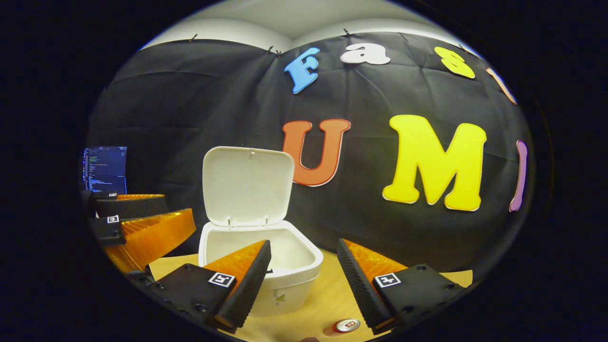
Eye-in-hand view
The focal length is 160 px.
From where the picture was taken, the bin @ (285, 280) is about 181 millimeters away.
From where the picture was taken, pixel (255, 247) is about 124 millimeters away.
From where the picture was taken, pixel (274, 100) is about 739 millimeters away.
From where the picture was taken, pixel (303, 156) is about 626 millimeters away.
